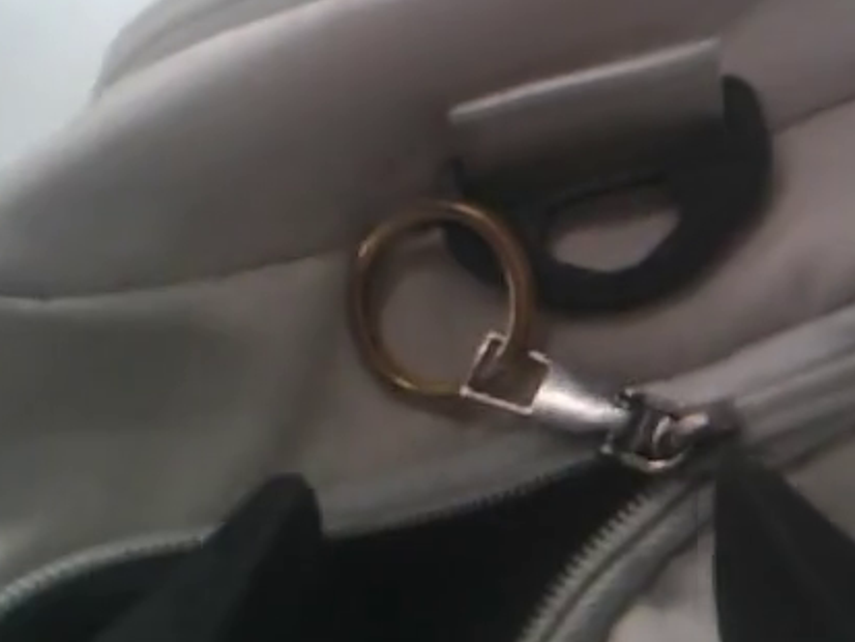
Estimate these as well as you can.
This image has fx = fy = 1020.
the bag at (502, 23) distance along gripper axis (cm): 4.9
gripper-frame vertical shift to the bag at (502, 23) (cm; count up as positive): 5.7
